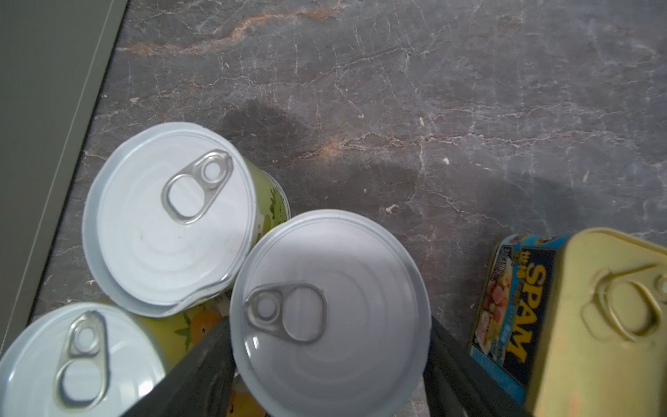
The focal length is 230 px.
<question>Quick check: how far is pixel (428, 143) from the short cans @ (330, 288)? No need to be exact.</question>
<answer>12 cm</answer>
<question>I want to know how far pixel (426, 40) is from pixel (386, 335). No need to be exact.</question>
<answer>18 cm</answer>
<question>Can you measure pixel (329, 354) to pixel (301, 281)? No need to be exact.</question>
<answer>2 cm</answer>
